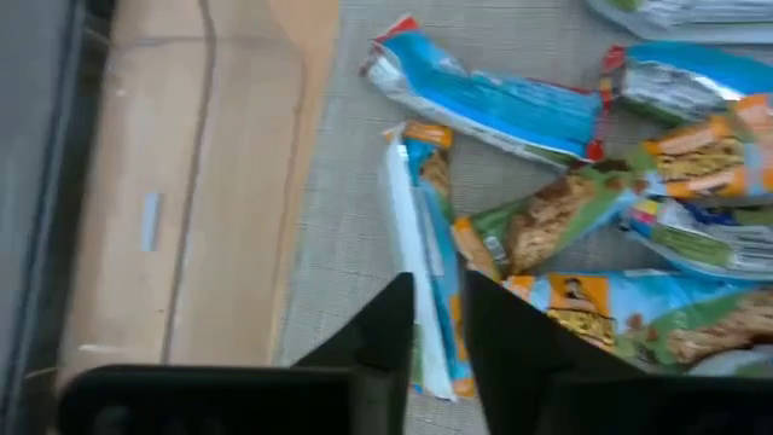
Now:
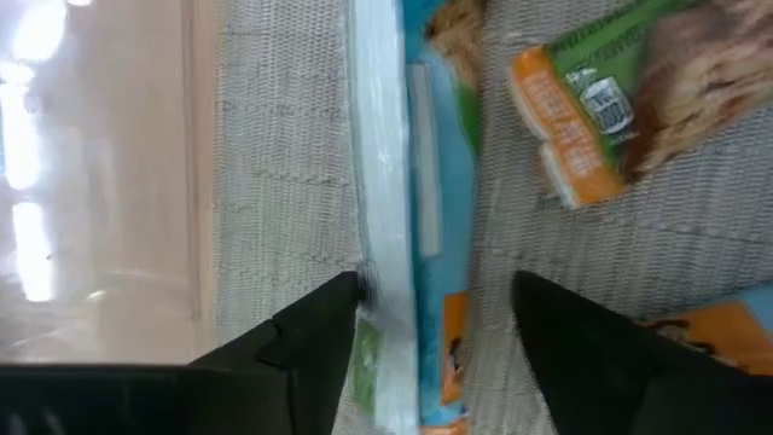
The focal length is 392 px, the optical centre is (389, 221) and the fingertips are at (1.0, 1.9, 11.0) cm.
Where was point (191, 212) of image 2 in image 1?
[272, 285]
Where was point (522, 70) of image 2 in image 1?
[460, 225]
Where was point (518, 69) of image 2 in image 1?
[458, 224]
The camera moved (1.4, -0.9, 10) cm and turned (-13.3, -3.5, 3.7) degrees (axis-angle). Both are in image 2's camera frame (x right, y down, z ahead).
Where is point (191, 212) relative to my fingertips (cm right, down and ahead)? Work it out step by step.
Match in image 1: (272, 285)
Lens distortion: small
Corrected for the turn = (272, 285) rotated by (13.3, 3.5, -3.7) degrees = (300, 200)
Shift in x = 300 − 191 = 109 px
Pixels from centre = 300 − 389 = -89 px
Depth = (focal length × move right − pixels from centre × move ahead) / shift = (392 × 1.4 − (-89) × 10) / 109 = (548.8 − (-890)) / 109 = 1438.8 / 109 = 13.2 cm
Right of the camera = (x − centre x) × depth / focal length = (191 − 389) × 13.2 / 392 = -6.7 cm
Down from the camera = (y − centre y) × depth / focal length = (212 − 221) × 13.2 / 392 = -0.3 cm
Offset = (right, down, depth) − fingertips = (-6.7, -0.3, 13.2) − (1.0, 1.9, 11.0) = (-7.7, -2.2, 2.2) cm
If I closed now, would that point be between the fingertips? no
